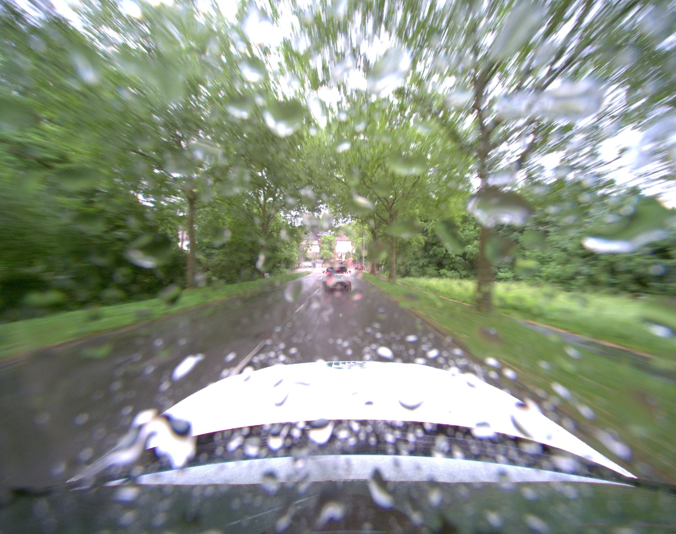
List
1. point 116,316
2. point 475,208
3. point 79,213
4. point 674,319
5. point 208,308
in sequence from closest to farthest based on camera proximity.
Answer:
point 116,316
point 208,308
point 674,319
point 79,213
point 475,208

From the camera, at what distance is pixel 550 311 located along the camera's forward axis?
1294cm

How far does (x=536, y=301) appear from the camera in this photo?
1533 centimetres

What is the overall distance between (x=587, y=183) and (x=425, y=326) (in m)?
8.09

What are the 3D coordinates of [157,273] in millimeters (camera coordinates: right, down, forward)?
(-14035, 609, 19177)

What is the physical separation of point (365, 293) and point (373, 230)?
82.9 feet

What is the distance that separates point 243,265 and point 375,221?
1981cm

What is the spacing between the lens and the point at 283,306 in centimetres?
927

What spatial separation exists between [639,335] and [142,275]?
27241 mm

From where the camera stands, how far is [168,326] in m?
7.86

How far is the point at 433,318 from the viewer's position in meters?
6.71

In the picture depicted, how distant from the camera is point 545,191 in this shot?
11.7 meters

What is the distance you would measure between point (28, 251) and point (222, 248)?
29.7m

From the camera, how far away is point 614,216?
2119 cm

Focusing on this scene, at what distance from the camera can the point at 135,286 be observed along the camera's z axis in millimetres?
19897

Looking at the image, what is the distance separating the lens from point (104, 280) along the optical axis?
56.1ft

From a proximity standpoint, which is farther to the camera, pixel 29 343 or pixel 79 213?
pixel 79 213

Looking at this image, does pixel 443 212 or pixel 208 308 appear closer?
pixel 208 308

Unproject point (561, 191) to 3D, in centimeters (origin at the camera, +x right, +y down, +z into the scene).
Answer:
(916, -305, 1058)

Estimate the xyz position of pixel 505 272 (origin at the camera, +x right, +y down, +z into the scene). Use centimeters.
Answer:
(2183, 94, 3391)

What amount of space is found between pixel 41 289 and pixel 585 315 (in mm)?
26973

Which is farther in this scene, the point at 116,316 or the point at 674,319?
the point at 674,319

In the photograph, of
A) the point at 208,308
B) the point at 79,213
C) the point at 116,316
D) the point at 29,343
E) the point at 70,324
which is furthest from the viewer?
the point at 79,213
